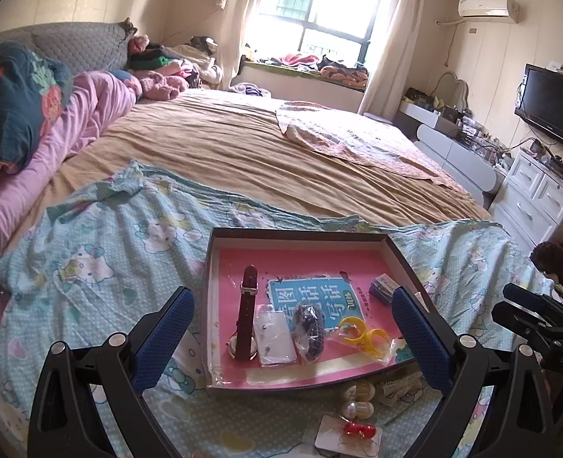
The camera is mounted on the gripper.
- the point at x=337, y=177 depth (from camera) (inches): 25.9
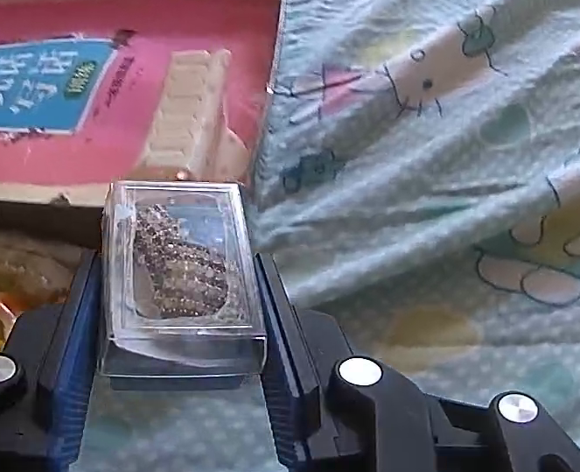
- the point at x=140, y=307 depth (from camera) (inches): 3.8
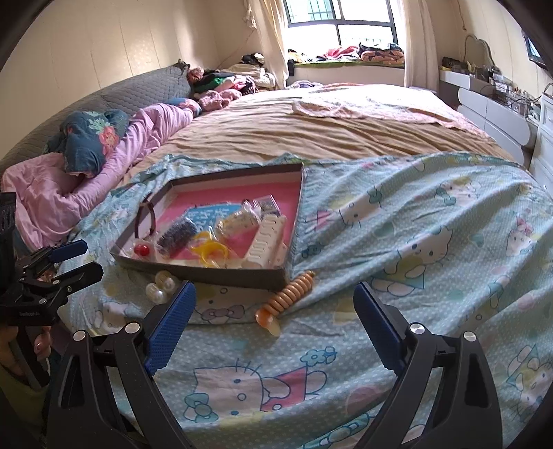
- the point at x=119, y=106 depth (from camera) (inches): 44.3
